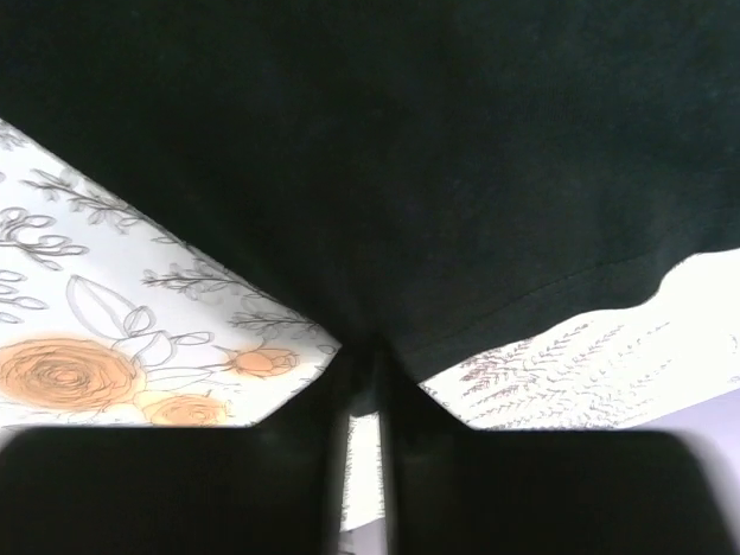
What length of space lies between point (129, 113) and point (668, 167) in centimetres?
12.7

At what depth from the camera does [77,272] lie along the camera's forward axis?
106 millimetres

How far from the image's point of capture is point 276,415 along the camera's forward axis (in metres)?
0.08

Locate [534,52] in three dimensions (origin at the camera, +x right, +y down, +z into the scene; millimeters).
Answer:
(32, -44, 91)

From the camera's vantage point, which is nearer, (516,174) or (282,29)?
(282,29)

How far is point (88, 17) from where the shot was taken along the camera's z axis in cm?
7.1

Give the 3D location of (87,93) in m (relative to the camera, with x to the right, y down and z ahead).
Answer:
(-0.048, -0.032, 0.079)

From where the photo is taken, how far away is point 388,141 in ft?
0.32

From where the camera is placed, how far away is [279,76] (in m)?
0.08

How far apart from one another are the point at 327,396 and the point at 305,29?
2.65 inches

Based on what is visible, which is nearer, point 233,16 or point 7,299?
point 233,16

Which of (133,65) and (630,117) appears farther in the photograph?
(630,117)

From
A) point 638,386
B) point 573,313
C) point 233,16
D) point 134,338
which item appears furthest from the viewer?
point 638,386

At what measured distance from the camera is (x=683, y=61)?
10.0 cm

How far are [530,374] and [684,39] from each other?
12.8 centimetres

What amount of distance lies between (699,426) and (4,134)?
341 mm

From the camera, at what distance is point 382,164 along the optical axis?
10.3 centimetres

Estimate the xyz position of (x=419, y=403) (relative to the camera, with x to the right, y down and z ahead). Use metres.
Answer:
(0.009, 0.024, 0.088)

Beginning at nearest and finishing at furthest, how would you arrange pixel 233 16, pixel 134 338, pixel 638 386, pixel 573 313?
pixel 233 16 → pixel 134 338 → pixel 573 313 → pixel 638 386

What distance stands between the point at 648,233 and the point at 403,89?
9.0 cm

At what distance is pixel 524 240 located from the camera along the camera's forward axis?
0.13 m

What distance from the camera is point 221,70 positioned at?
0.08 metres

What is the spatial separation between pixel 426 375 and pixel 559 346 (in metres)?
0.05
